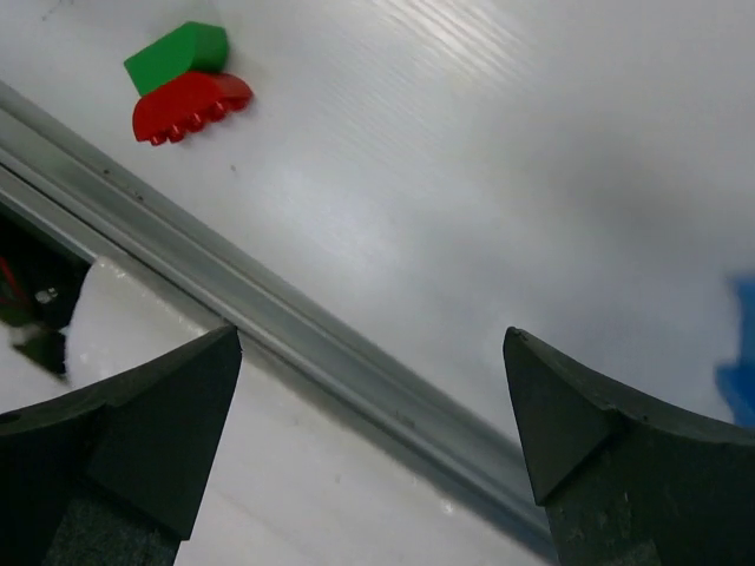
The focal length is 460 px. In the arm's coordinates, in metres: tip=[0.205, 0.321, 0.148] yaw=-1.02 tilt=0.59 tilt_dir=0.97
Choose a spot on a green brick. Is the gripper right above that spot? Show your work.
Green brick: pixel (195, 46)
Going straight down, the gripper lands at: (439, 241)
Offset right in the picture ≈ -0.120 m
Offset up in the picture ≈ 0.102 m
Picture right, in the arm's axes = (cos(yaw), sin(yaw)) = (cos(-1.02), sin(-1.02)) = (0.523, -0.852)
Picture up, in the arm's axes = (-sin(yaw), cos(yaw)) = (0.852, 0.523)
Move = offset right * picture right + offset up * picture up = -0.120 * (0.523, -0.852) + 0.102 * (0.852, 0.523) = (0.024, 0.156) m
Goal = tip + move = (0.205, 0.321) + (0.024, 0.156) = (0.229, 0.477) m
Distance to move = sqrt(0.024^2 + 0.156^2) = 0.158 m
Lined up (within 0.02 m)? 0.158 >= 0.02, so no
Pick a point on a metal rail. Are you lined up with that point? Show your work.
Metal rail: pixel (59, 182)
Going straight down, the gripper lands at: (439, 241)
Offset right in the picture ≈ -0.275 m
Offset up in the picture ≈ 0.026 m
Picture right, in the arm's axes = (cos(yaw), sin(yaw)) = (cos(-1.02), sin(-1.02)) = (0.523, -0.852)
Picture up, in the arm's axes = (-sin(yaw), cos(yaw)) = (0.852, 0.523)
Move = offset right * picture right + offset up * picture up = -0.275 * (0.523, -0.852) + 0.026 * (0.852, 0.523) = (-0.122, 0.248) m
Goal = tip + move = (0.205, 0.321) + (-0.122, 0.248) = (0.083, 0.569) m
Distance to move = sqrt((-0.122)^2 + 0.248^2) = 0.276 m
Lined up (within 0.02 m)? 0.276 >= 0.02, so no
